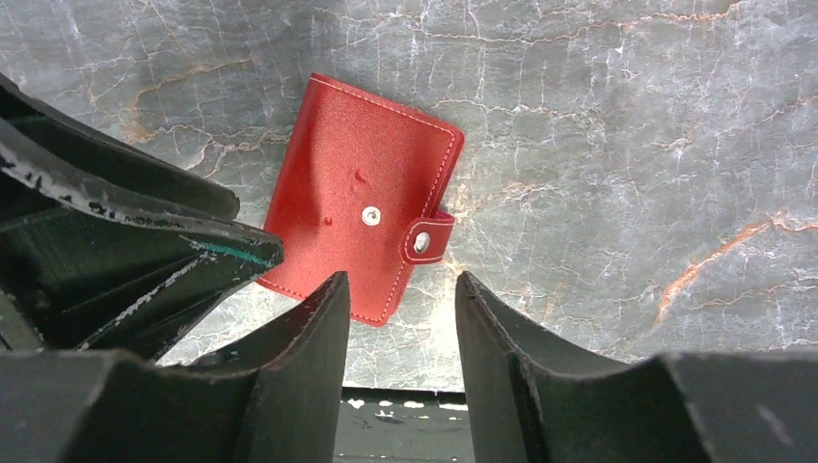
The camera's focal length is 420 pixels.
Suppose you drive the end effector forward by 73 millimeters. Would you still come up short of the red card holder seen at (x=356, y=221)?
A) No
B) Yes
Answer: A) No
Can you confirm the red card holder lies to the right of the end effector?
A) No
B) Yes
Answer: A) No
